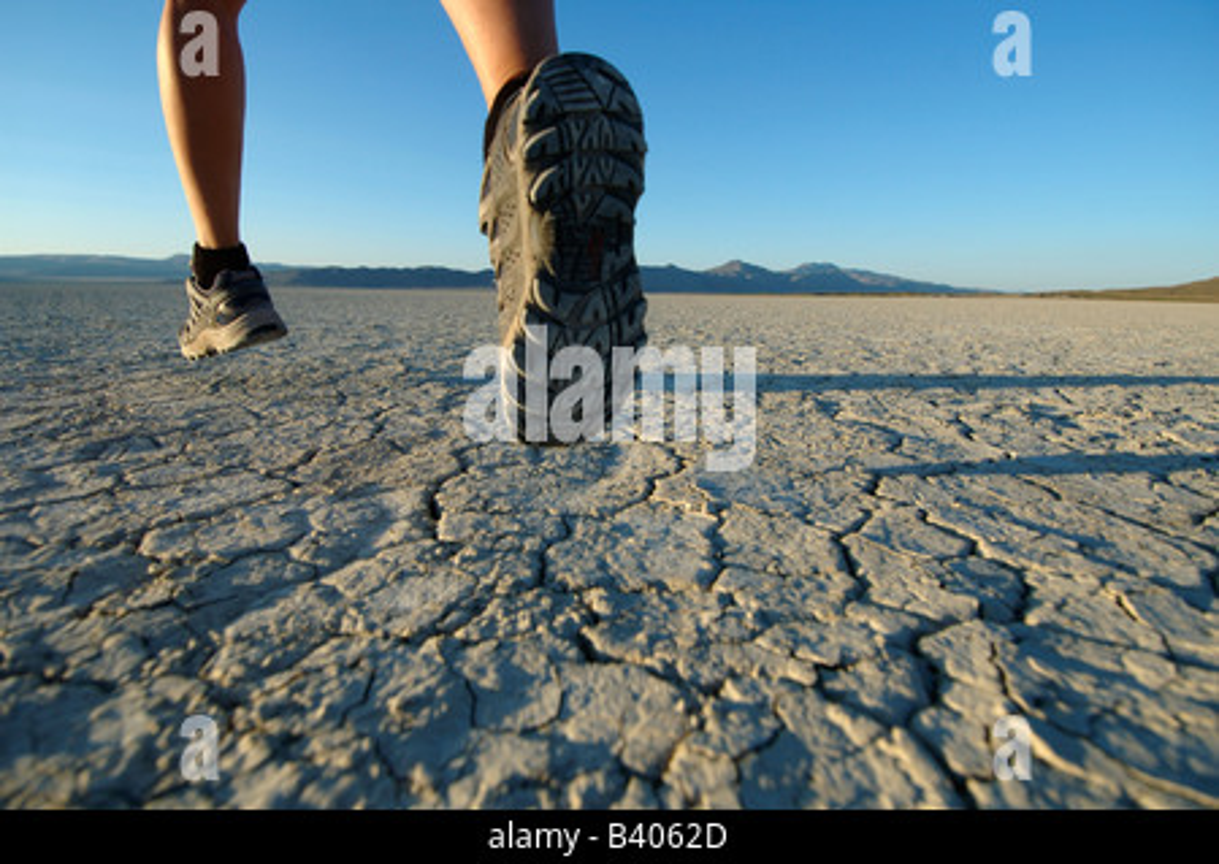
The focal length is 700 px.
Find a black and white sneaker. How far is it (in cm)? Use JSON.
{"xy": [564, 223], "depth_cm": 46.6}
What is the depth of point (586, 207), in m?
0.464
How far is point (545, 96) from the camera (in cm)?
44.2
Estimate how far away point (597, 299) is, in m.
0.488
